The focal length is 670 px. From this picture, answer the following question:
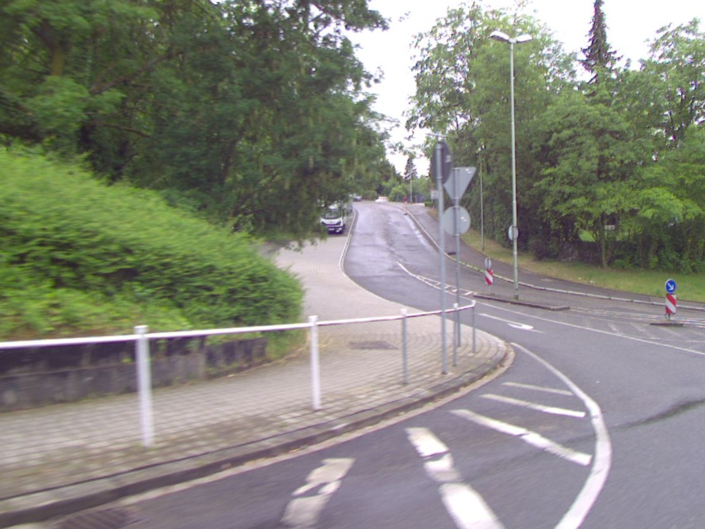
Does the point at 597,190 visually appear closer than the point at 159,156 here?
No

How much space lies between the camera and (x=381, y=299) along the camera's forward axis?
24835 mm

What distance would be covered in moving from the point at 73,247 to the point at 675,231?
119ft

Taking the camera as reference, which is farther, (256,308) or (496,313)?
(496,313)

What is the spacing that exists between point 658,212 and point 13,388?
105ft

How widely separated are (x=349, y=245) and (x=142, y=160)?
3544cm

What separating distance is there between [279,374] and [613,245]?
31696mm

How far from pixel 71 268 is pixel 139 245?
2.76 ft

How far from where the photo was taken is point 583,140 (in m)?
39.5

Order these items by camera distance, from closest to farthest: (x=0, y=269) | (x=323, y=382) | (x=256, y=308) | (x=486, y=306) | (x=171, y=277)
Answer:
(x=0, y=269) → (x=323, y=382) → (x=171, y=277) → (x=256, y=308) → (x=486, y=306)

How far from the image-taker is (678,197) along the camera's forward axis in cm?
3218

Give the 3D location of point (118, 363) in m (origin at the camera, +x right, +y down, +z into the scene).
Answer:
(-2.57, 1.05, 7.35)

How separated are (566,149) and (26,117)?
29928 mm

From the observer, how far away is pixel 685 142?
35.6 m

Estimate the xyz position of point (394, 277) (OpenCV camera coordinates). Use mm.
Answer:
(2209, 648, 34442)

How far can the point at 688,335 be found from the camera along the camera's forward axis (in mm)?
17683

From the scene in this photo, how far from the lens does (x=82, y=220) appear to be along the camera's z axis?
800 centimetres

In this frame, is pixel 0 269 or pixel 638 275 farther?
pixel 638 275

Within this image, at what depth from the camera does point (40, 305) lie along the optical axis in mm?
7293

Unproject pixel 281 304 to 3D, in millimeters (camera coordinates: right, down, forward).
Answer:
(-1257, 676, 11775)

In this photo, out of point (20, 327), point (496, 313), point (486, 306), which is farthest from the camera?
point (486, 306)

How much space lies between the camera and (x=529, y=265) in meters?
38.7

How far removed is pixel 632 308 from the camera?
26130 millimetres
